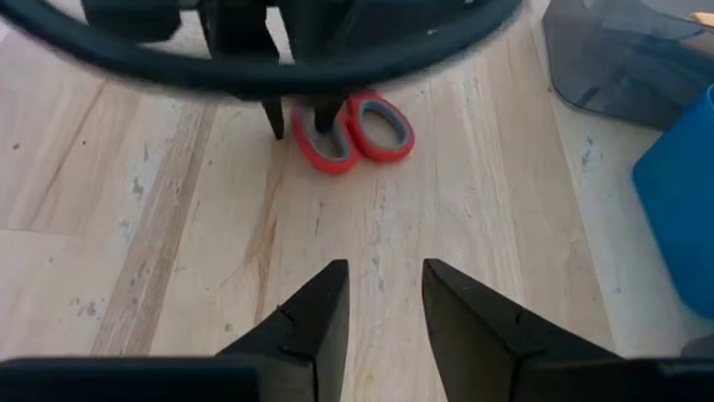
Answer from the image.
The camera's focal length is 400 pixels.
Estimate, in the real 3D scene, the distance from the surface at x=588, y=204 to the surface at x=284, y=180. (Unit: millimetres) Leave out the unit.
195
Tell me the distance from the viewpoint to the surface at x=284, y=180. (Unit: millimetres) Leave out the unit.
232
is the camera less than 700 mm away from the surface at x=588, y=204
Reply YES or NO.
YES
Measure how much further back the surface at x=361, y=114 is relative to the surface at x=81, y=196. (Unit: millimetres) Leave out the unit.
56
